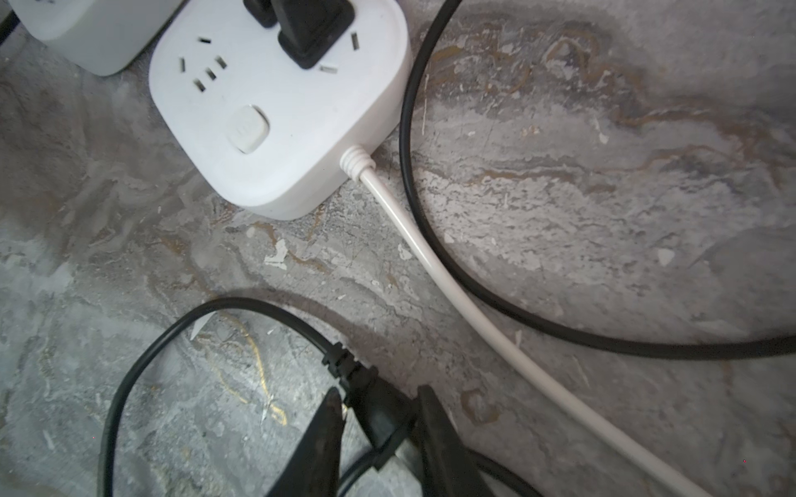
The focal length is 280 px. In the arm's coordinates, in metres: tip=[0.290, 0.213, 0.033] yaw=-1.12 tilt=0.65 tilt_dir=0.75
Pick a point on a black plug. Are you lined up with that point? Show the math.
Black plug: at (379, 404)
Going straight down, the gripper lands at: (383, 403)
Gap right in the image ≈ 0.000 m
Gap up in the image ≈ 0.001 m
Image right, in the arm's axes = (cos(yaw), sin(yaw)) = (cos(-1.12), sin(-1.12)) = (0.436, -0.900)
Image up, in the arm's axes = (-sin(yaw), cos(yaw)) = (0.900, 0.436)
Move = gap right × image right + gap up × image up = 0.000 × (0.436, -0.900) + 0.001 × (0.900, 0.436) = (0.001, 0.000) m
New position = tip + move = (0.290, 0.213) + (0.001, 0.000) = (0.291, 0.213) m
Distance to move = √(0.001² + 0.000²) = 0.001 m
Lined up (within 0.02 m)? 0.001 < 0.02, so yes
